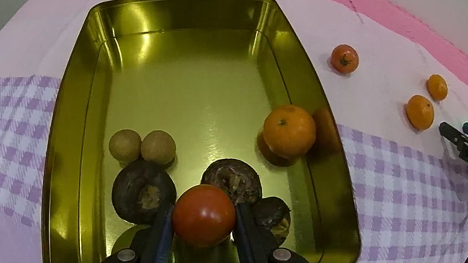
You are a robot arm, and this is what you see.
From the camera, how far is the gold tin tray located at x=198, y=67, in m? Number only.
0.205

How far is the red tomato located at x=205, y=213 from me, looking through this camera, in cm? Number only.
10.2

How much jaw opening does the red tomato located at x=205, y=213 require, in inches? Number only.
1.2

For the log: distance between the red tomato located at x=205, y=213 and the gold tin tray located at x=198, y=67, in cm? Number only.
14.5

